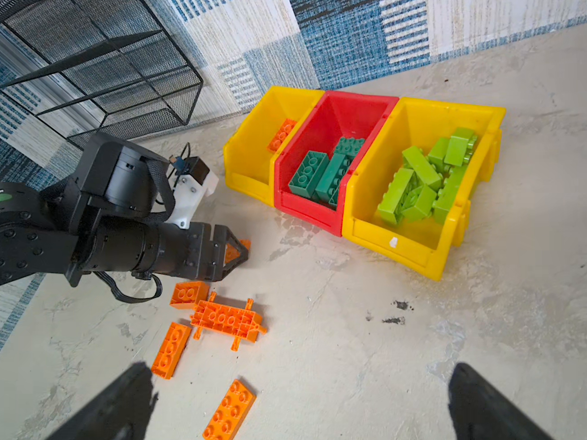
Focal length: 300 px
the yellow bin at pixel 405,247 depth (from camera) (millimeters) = 322
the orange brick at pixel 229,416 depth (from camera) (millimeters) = 336
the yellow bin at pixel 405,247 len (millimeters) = 181
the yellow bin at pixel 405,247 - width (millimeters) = 121
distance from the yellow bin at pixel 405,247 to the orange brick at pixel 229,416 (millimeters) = 261
